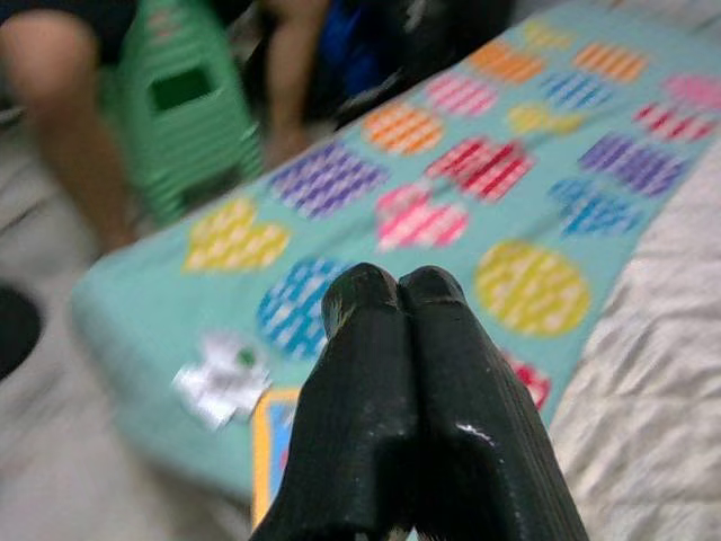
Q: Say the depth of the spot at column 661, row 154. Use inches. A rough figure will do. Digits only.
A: 29
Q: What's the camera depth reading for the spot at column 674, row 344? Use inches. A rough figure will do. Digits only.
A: 20
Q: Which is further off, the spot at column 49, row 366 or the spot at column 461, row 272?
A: spot at column 49, row 366
